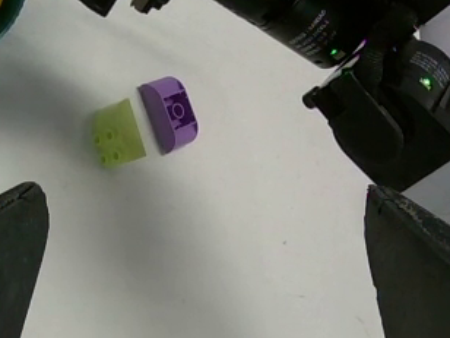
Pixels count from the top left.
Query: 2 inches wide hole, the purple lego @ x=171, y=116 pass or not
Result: yep
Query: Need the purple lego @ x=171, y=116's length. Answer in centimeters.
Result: 6.0
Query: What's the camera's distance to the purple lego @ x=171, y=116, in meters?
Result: 0.494
